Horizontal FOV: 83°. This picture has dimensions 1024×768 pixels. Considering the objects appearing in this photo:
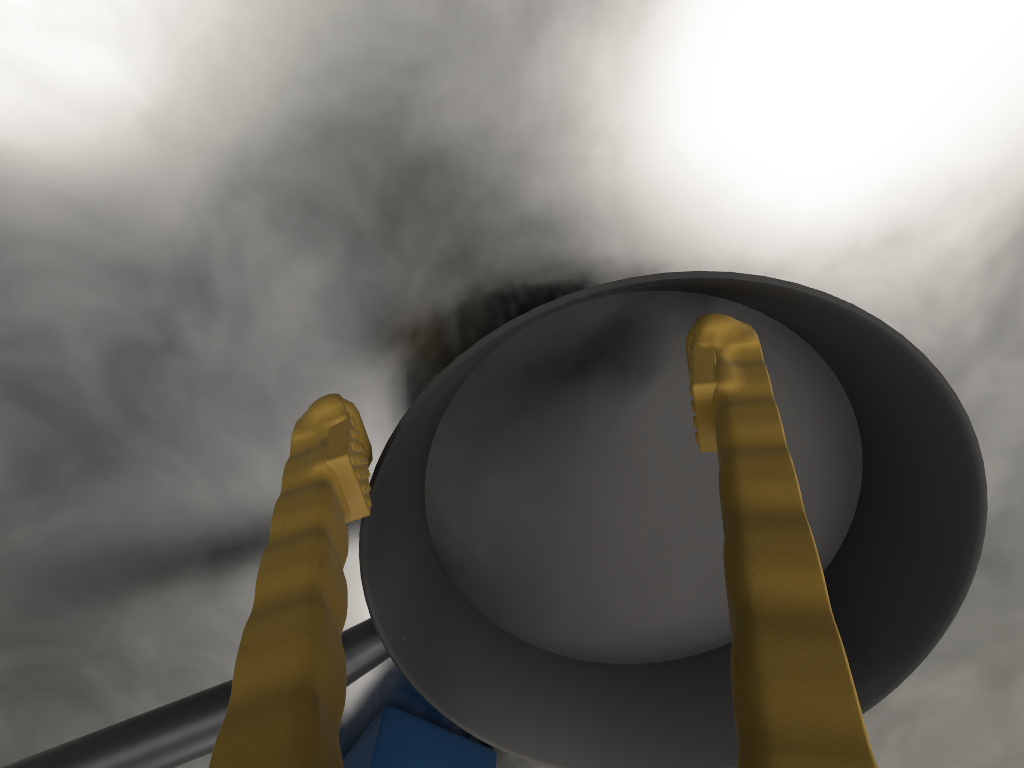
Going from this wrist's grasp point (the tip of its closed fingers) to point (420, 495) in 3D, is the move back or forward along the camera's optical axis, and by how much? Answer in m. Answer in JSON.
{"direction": "forward", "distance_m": 0.039}

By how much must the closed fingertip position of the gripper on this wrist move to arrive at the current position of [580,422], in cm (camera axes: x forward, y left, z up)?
(3.0, -2.1, -1.1)

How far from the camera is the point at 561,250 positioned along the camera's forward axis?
186mm

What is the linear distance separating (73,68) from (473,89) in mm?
117

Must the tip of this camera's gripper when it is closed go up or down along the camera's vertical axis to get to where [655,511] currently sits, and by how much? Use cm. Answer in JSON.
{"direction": "down", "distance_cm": 4.6}

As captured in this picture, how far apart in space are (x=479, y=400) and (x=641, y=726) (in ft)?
0.478

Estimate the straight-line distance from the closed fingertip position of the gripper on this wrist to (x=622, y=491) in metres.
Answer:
0.067

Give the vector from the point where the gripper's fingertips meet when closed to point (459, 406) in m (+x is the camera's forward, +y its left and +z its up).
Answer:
(0.029, 0.022, -0.005)

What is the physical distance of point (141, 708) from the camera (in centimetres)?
26.8

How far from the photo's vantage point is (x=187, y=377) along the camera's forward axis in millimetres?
205

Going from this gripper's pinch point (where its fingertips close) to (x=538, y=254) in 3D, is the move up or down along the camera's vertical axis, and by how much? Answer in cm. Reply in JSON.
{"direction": "up", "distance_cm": 4.4}

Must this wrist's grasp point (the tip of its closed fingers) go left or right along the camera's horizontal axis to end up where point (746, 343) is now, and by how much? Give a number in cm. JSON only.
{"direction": "right", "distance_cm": 5.6}

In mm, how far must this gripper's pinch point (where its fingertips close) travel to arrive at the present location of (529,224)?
54

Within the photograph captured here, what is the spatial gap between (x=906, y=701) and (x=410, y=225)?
0.970 ft

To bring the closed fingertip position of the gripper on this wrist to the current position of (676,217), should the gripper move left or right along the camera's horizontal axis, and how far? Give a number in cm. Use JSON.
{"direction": "right", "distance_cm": 4.9}

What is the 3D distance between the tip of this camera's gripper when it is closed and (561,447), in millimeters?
43

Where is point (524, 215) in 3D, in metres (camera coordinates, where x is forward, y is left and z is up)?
(0.182, -0.004, 0.053)

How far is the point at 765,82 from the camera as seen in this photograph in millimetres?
168

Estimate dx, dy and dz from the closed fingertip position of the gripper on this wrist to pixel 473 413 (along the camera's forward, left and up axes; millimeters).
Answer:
(30, 17, -8)

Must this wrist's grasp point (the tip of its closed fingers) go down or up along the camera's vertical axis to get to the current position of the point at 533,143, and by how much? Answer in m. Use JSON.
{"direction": "up", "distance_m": 0.075}
